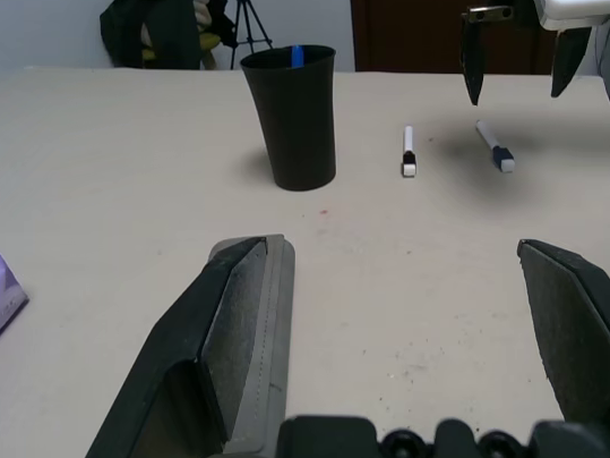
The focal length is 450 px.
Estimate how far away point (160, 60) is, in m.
1.584
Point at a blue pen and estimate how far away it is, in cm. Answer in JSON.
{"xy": [298, 53], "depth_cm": 40.8}
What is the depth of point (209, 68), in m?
1.860
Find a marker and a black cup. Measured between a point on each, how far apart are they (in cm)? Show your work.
Marker: at (504, 160), depth ≈ 40.9 cm
Black cup: at (293, 98), depth ≈ 36.0 cm
Offset in the image plane ≈ 19.3 cm
Depth offset = 40.9 − 36.0 = 4.9 cm
Distance = √(offset in the image plane² + depth offset²) = √(19.3² + 4.9²) = 19.9 cm
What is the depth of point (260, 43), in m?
2.279
